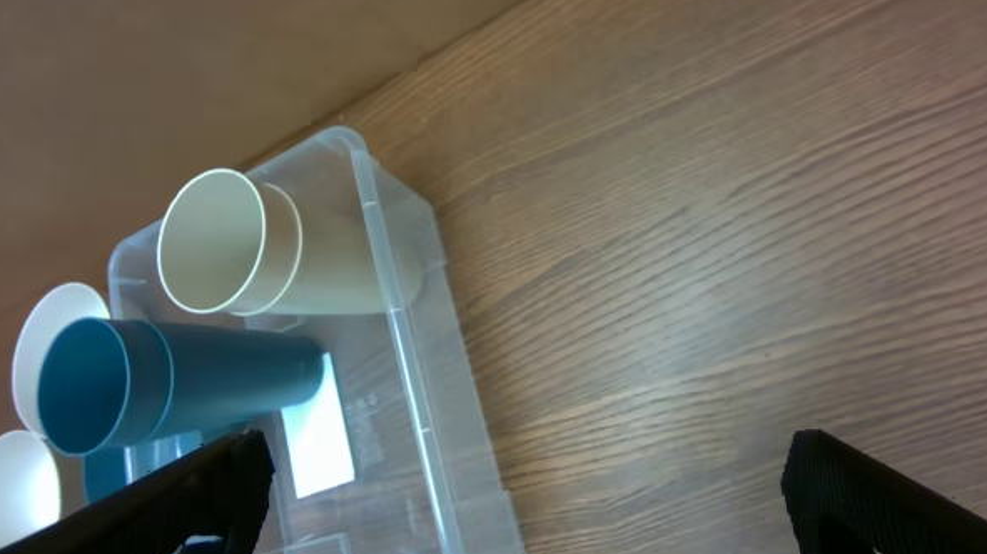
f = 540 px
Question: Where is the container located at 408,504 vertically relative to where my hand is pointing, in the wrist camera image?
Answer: Around 323 mm down, I think.

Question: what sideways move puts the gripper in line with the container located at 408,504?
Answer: Close to 101 mm left.

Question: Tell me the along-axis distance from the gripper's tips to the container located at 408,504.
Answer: 274 mm or so.

